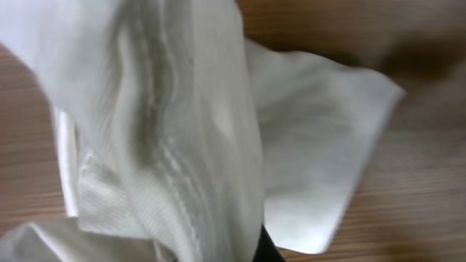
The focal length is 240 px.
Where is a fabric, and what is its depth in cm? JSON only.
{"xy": [97, 54], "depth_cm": 17.6}
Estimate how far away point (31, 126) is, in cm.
19.6
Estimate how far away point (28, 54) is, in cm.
17.5
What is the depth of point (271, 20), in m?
0.18
